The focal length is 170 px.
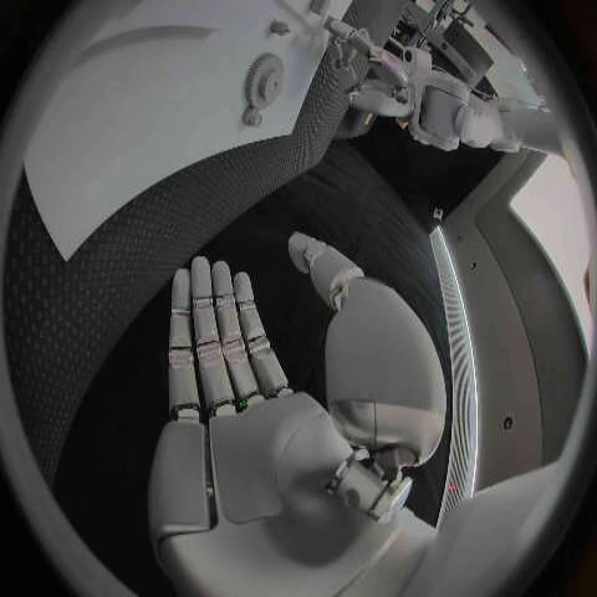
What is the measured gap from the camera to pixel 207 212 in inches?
9.09

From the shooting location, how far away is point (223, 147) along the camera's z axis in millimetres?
172

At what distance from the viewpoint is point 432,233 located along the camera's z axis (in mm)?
2175

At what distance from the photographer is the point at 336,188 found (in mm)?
1401

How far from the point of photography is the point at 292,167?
439 millimetres

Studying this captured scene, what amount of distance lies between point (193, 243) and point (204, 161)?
0.377 feet

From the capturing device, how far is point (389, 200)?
1876 mm

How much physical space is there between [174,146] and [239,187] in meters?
0.168

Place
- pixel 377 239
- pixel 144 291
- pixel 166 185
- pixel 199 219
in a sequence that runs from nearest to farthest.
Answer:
pixel 166 185
pixel 144 291
pixel 199 219
pixel 377 239

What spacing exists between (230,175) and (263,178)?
0.393 ft

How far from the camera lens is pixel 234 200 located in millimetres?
285

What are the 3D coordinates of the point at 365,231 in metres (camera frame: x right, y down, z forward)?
(0.578, -0.429, 1.257)

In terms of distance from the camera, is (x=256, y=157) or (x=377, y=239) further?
(x=377, y=239)

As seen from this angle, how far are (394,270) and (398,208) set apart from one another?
125.9cm

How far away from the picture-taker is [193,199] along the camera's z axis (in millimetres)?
187

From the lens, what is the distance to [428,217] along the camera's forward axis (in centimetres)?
199.7

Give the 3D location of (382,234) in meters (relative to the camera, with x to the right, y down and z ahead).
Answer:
(0.812, -0.465, 1.376)

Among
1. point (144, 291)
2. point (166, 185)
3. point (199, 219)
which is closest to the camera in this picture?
point (166, 185)

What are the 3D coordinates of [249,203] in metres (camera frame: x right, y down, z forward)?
(-0.101, -0.168, 0.343)

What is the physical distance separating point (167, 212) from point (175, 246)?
0.058m

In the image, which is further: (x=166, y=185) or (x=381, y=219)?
(x=381, y=219)

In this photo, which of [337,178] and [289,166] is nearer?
[289,166]

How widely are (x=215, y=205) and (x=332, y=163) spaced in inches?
72.99
